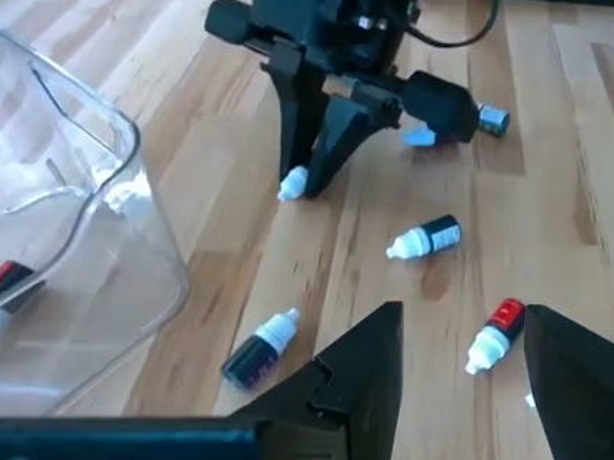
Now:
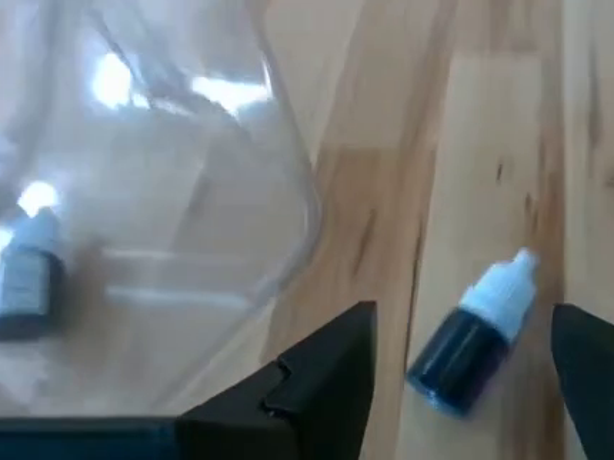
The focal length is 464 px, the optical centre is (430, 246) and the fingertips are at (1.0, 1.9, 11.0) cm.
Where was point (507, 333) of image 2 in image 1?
[276, 347]
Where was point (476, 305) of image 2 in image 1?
[261, 333]
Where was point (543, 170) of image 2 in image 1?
[319, 268]
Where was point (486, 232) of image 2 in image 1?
[282, 299]
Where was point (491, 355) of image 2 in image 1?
[267, 358]
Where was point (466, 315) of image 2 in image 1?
[256, 338]
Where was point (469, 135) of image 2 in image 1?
[282, 247]
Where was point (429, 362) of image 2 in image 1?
[232, 360]
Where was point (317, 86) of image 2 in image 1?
[195, 214]
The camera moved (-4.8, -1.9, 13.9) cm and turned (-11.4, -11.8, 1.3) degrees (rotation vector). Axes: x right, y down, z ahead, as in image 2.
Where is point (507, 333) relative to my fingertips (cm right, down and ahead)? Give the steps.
Match in image 1: (276, 347)
Lens distortion: small
Corrected for the turn = (276, 347) rotated by (11.4, 11.8, -1.3) degrees = (380, 253)
Parallax in x = 380 - 507 = -127 px
Pixels from centre = 380 - 430 = -50 px
Depth = (focal length * move right - pixels from centre * move ahead) / parallax = (464 * (-4.8) - (-50) * 13.9) / (-127) = (-2227.2 - (-695)) / (-127) = -1532.2 / (-127) = 12.1 cm
Right of the camera = (x - centre x) * depth / focal length = (507 - 430) * 12.1 / 464 = 2.0 cm
Down from the camera = (y - centre y) * depth / focal length = (333 - 246) * 12.1 / 464 = 2.3 cm
From the fingertips = (right, down, depth) - fingertips = (2.0, 2.3, 12.1) - (1.0, 1.9, 11.0) = (1.0, 0.4, 1.1) cm
Between the fingers? maybe
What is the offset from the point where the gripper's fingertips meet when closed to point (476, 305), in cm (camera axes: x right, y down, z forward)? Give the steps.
Match in image 1: (261, 333)
Lens distortion: small
Corrected for the turn = (261, 333) rotated by (11.4, 11.8, -1.3) degrees = (366, 240)
Parallax in x = 366 - 476 = -110 px
Pixels from centre = 366 - 430 = -64 px
Depth = (focal length * move right - pixels from centre * move ahead) / parallax = (464 * (-4.8) - (-64) * 13.9) / (-110) = (-2227.2 - (-889.6)) / (-110) = -1337.6 / (-110) = 12.2 cm
Right of the camera = (x - centre x) * depth / focal length = (476 - 430) * 12.2 / 464 = 1.2 cm
Down from the camera = (y - centre y) * depth / focal length = (305 - 246) * 12.2 / 464 = 1.6 cm
From the fingertips = (right, down, depth) - fingertips = (1.2, 1.6, 12.2) - (1.0, 1.9, 11.0) = (0.2, -0.3, 1.2) cm
Between the fingers? maybe
